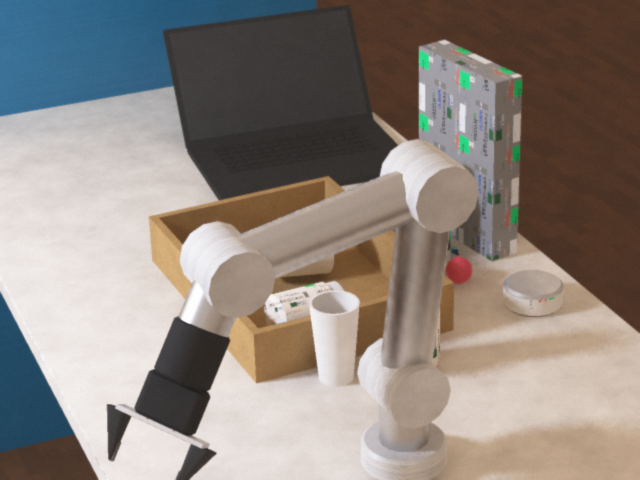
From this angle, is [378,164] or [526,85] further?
[526,85]

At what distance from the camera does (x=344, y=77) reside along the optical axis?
9.697 feet

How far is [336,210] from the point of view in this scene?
72.11 inches

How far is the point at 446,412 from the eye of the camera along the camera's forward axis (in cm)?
211.3

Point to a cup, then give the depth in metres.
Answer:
[335,335], 2.133 metres

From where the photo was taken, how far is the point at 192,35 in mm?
2897

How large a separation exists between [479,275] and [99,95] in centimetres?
98.5

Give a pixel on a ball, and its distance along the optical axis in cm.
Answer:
(459, 270), 239.5 cm

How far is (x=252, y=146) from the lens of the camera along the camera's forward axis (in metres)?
2.86

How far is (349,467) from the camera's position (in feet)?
6.59

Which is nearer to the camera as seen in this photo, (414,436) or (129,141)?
(414,436)

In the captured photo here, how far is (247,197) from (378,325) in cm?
39.2

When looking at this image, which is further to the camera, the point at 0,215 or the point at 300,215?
the point at 0,215

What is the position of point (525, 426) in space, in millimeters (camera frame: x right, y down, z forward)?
(259, 235, 2080)

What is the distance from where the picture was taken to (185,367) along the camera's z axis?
5.964 feet

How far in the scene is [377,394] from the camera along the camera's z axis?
1.94 metres

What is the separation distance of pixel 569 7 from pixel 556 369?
11.976 ft

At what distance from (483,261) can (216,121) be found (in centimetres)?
63.5

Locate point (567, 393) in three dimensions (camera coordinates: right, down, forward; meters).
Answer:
(0.322, 0.200, 2.146)
